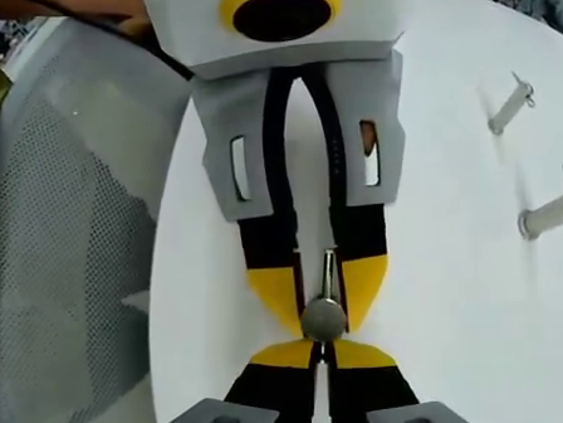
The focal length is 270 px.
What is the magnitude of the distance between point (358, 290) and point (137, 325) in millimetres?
208

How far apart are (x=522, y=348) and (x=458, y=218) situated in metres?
0.123

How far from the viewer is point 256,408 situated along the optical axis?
0.061 metres

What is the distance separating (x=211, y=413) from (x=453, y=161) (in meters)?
0.221

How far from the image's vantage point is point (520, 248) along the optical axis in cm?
14.6

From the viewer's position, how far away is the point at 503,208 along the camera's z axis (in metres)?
0.159

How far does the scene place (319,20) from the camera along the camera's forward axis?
50 mm

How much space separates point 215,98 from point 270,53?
32 mm

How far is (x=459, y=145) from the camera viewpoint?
18.2cm

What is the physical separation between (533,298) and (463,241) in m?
0.087

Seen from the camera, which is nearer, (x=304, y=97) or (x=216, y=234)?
(x=216, y=234)

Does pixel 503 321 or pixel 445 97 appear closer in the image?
pixel 503 321

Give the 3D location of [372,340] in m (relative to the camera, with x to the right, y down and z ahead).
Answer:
(0.058, 0.084, 0.152)

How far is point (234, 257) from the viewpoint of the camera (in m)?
0.186

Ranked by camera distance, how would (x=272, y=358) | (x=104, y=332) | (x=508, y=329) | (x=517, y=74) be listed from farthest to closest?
(x=517, y=74)
(x=104, y=332)
(x=508, y=329)
(x=272, y=358)

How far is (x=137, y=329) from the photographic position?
206 mm

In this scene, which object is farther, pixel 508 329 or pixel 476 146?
pixel 476 146

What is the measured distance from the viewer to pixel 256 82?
9.3 centimetres

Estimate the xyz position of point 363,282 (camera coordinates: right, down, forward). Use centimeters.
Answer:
(3.5, 3.1, 10.9)

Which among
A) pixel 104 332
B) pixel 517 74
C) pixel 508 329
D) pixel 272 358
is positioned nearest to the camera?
pixel 272 358

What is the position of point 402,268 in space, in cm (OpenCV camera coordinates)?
(8.1, 3.8, 16.3)

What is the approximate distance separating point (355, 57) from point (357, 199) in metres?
0.055

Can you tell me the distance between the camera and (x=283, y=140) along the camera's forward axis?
112 millimetres
